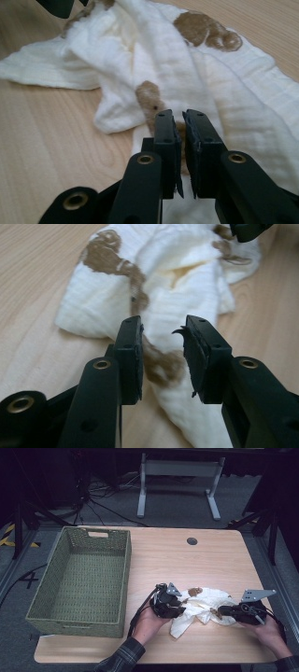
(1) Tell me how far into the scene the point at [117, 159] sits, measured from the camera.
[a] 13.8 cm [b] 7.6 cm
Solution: [a] 13.8 cm
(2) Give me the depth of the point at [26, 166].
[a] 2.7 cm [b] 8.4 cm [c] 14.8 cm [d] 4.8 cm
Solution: [c] 14.8 cm
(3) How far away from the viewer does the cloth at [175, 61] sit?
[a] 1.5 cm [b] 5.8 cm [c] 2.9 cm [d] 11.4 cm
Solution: [d] 11.4 cm
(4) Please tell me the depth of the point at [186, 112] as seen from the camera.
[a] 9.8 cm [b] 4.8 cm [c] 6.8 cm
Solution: [a] 9.8 cm
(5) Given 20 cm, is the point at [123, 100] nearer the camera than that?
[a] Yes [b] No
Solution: [a] Yes
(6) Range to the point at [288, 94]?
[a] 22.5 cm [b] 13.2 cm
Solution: [b] 13.2 cm
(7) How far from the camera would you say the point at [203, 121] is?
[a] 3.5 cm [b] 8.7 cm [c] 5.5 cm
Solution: [b] 8.7 cm
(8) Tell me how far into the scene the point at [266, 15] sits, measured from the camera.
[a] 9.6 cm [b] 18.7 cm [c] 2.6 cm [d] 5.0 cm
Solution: [b] 18.7 cm
